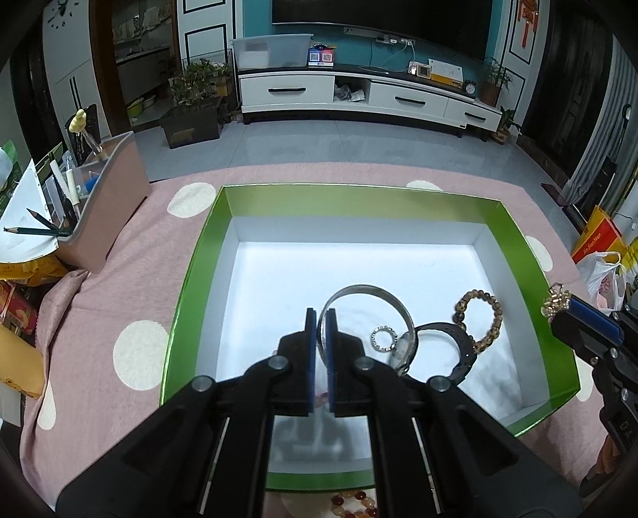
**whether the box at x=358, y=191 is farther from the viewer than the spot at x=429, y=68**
Nope.

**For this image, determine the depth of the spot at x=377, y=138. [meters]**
~1.413 meters.

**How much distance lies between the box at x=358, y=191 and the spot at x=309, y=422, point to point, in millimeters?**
~185 millimeters.

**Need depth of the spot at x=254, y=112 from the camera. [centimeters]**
~142.9 centimeters.

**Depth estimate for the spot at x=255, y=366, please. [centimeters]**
~7.7 centimeters.

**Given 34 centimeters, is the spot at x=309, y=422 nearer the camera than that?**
Yep.

